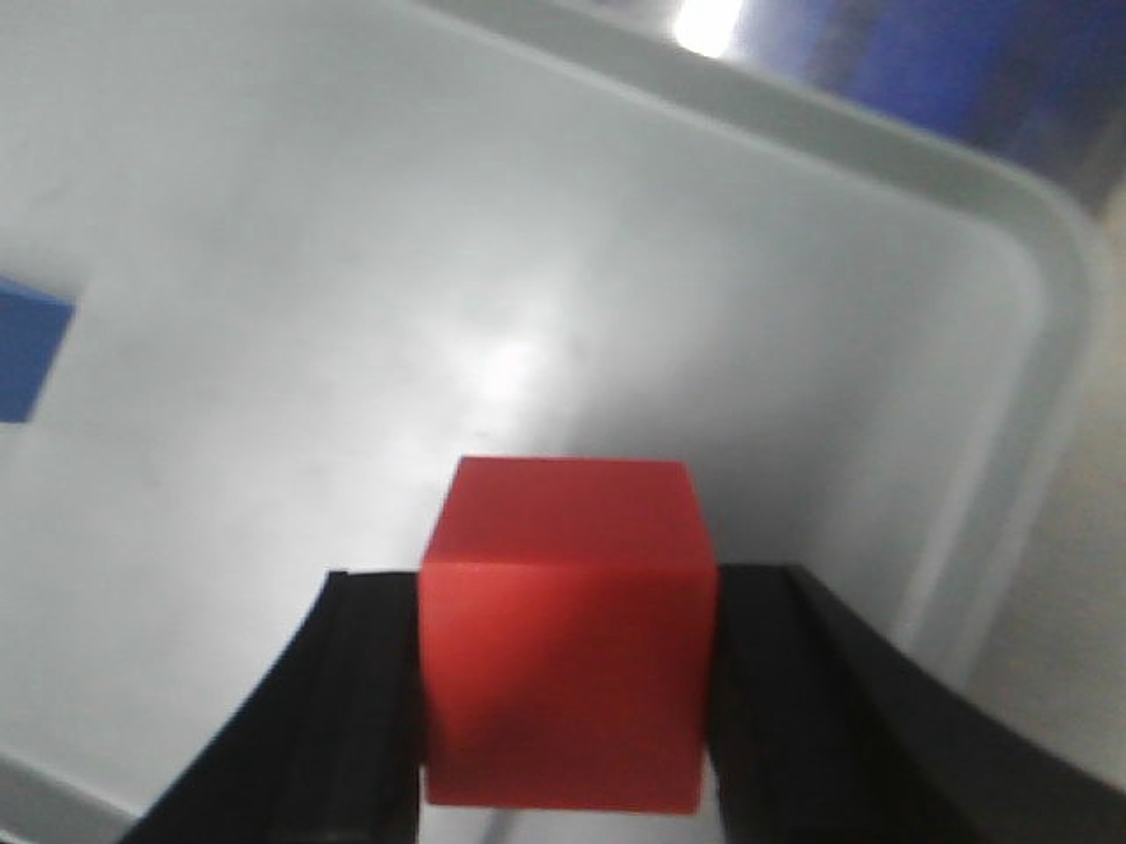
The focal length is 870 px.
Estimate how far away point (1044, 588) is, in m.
0.23
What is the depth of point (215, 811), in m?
0.07
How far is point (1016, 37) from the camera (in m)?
0.23
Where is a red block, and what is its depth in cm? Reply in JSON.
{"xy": [569, 579], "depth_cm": 9.9}
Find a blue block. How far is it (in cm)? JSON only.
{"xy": [32, 317], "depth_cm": 22.1}
